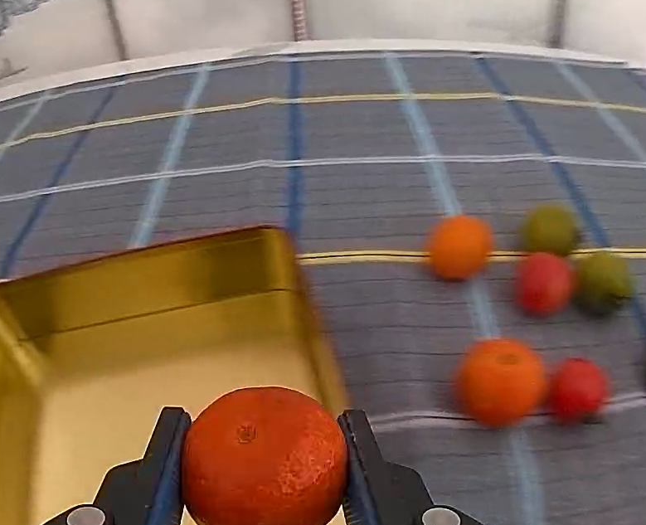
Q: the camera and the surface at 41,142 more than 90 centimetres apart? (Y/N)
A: N.
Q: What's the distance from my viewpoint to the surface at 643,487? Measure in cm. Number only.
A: 19.4
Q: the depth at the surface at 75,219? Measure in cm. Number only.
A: 35.8
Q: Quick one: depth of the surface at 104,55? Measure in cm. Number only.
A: 110.6
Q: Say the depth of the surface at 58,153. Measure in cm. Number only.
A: 43.5
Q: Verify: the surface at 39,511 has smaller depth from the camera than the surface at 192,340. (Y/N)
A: Y.
